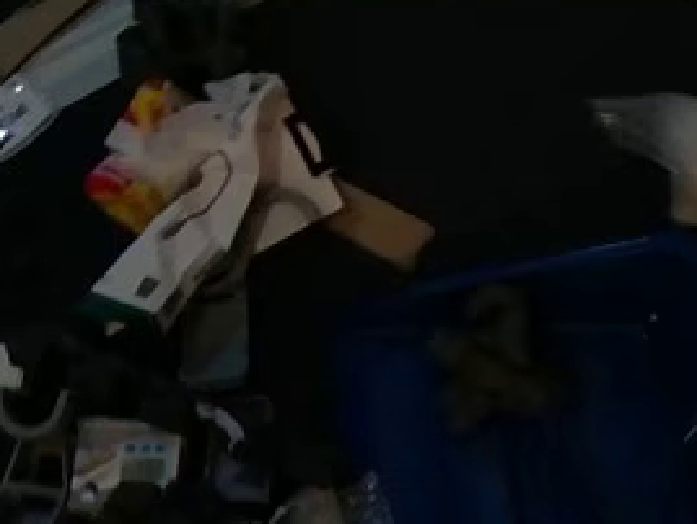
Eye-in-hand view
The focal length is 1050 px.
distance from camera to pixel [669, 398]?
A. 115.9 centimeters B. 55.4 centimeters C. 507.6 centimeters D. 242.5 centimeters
B
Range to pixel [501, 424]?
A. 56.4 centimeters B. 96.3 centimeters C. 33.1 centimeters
A
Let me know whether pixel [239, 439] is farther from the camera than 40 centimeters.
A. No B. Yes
B
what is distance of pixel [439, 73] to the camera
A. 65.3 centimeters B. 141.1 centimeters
A
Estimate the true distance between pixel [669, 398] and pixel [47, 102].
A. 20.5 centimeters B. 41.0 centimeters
B
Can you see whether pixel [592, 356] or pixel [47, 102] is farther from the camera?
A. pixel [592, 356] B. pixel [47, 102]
B
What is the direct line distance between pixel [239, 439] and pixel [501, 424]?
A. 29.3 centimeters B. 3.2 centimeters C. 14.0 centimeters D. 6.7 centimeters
C
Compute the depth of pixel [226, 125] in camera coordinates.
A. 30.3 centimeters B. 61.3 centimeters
B
